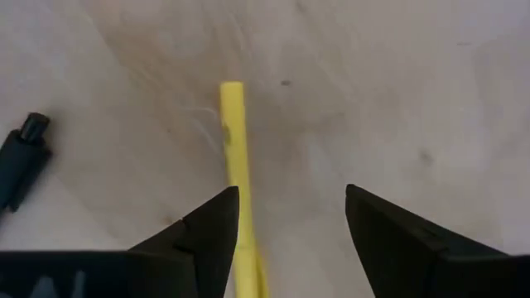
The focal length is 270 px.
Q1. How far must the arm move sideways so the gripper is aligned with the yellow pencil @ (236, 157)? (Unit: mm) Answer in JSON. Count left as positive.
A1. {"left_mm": 24}

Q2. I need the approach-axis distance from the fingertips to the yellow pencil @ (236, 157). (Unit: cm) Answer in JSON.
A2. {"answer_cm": 1.4}

